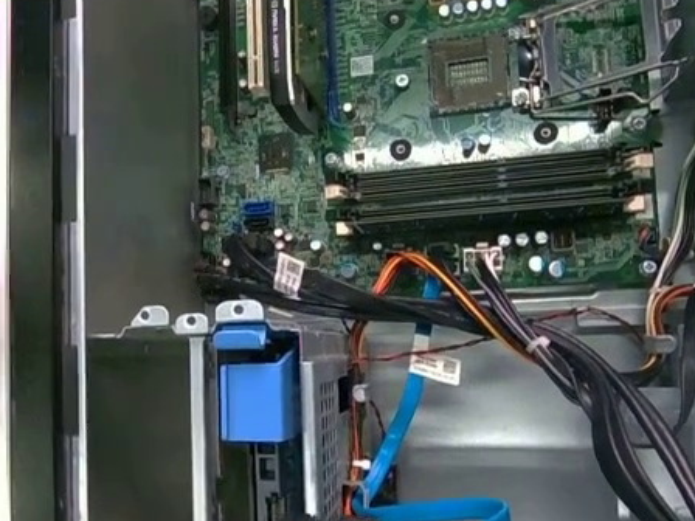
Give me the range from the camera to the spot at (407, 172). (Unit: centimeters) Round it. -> approximately 34 centimeters
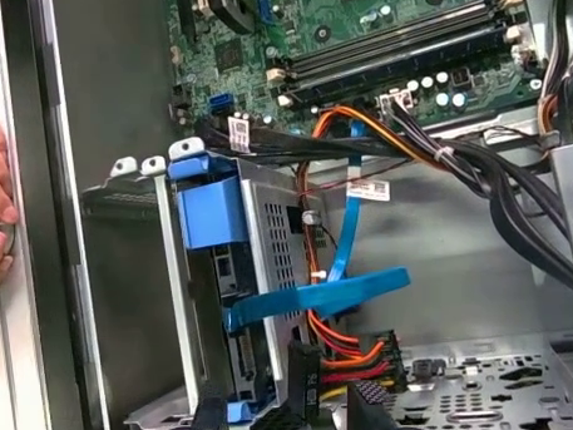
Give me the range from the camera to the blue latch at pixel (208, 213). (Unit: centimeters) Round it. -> approximately 22 centimeters
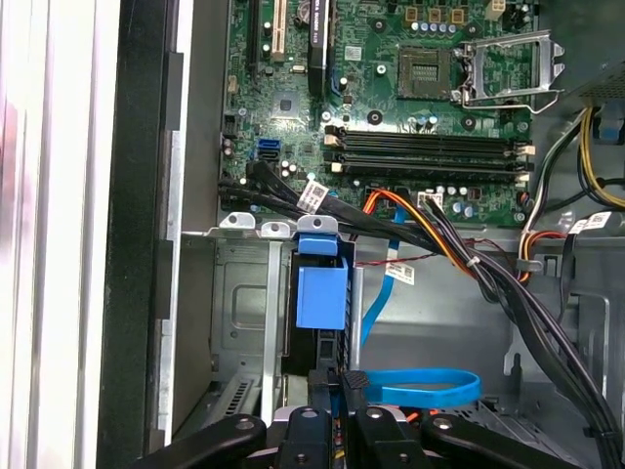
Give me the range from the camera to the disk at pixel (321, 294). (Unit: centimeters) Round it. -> approximately 17 centimeters
